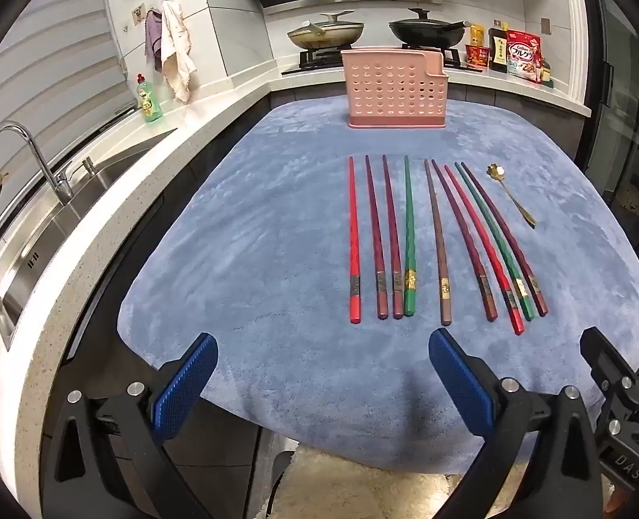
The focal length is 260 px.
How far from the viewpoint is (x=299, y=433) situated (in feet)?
0.475

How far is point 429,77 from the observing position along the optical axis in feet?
1.072

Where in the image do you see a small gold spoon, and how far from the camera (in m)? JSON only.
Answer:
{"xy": [511, 193], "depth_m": 0.254}

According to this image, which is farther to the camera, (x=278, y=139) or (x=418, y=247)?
(x=278, y=139)

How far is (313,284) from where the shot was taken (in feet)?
0.699

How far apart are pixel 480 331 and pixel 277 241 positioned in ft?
0.655

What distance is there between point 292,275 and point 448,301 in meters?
0.131

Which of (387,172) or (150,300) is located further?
(387,172)

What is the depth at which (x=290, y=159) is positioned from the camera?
0.365m

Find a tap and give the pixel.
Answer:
(42, 161)

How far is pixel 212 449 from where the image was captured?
474 millimetres

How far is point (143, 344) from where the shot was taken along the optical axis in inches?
7.80

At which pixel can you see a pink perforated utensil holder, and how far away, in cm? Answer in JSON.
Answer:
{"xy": [395, 88], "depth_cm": 35.0}

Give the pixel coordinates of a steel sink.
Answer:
(67, 201)

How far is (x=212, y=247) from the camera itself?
26.3cm

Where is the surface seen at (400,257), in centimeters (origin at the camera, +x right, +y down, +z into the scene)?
(7.0, -0.2, 21.7)

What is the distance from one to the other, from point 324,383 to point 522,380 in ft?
0.476

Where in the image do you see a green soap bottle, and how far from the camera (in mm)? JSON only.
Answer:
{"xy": [149, 99], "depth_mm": 704}

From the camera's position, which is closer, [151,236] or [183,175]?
[151,236]

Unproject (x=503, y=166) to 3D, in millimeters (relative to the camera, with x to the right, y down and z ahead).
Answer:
(273, -138, 294)

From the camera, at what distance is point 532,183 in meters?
0.262

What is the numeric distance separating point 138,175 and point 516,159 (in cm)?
61.6

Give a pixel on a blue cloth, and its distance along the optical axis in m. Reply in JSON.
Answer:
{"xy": [278, 235], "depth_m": 0.257}
